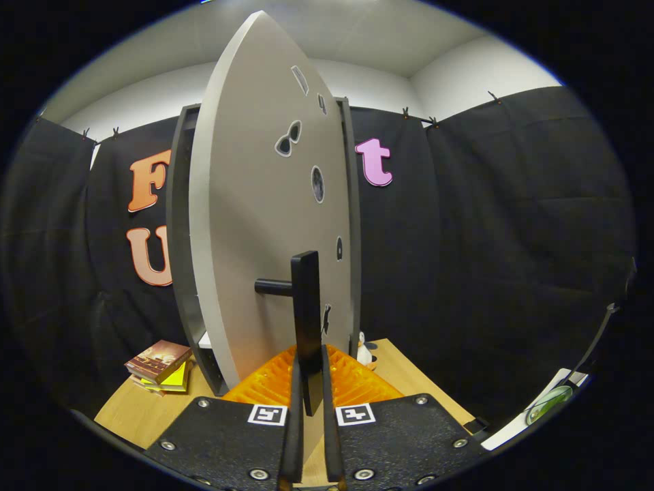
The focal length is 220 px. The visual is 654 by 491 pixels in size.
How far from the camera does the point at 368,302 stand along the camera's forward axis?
1.087 metres

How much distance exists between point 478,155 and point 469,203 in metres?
0.313

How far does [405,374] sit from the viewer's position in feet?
2.109

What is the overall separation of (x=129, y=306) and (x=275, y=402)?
1229 millimetres

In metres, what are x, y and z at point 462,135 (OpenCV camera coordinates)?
(0.775, -0.718, 0.936)

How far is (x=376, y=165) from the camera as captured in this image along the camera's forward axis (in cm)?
106.8

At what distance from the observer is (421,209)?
44.37 inches

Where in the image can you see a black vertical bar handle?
(306,300)

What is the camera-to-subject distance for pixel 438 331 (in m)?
1.161

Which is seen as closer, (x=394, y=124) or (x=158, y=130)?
(x=158, y=130)

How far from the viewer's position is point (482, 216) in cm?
93.7

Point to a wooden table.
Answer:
(145,417)

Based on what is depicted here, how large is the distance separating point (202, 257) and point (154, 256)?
3.273ft

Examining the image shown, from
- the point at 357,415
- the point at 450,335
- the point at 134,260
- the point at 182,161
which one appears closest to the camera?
the point at 357,415

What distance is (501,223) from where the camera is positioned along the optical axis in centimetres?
84.2

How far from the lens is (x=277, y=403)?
7.0cm

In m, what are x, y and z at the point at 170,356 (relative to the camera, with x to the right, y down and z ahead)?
(-0.554, 0.452, 0.552)

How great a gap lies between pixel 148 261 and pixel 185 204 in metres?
0.655

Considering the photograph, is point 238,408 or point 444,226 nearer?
point 238,408
